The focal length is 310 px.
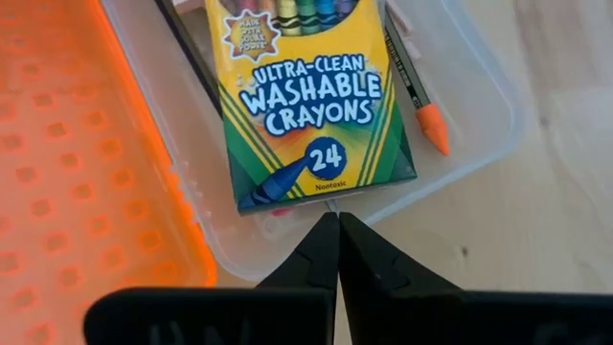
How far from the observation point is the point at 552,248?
0.143 metres

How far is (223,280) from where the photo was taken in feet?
0.473

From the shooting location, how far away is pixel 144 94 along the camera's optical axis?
0.509 ft

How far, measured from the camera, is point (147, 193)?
0.151m

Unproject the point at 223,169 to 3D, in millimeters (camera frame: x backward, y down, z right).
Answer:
(-149, -3, -41)

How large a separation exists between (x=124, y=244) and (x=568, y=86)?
0.228 meters

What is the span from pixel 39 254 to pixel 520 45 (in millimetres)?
256

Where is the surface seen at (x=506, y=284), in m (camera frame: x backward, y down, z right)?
(-0.143, 0.050, 0.092)

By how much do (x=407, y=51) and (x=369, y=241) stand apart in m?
0.112

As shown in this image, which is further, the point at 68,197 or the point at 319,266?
the point at 68,197

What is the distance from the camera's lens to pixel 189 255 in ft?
0.476

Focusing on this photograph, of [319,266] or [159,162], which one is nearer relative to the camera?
[319,266]

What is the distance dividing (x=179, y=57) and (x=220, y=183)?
6.9 centimetres

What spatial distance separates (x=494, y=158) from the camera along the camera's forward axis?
14.7 cm

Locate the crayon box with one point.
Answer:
(306, 96)

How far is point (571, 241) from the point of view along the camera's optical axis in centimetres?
14.3

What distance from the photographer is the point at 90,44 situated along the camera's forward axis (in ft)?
0.521
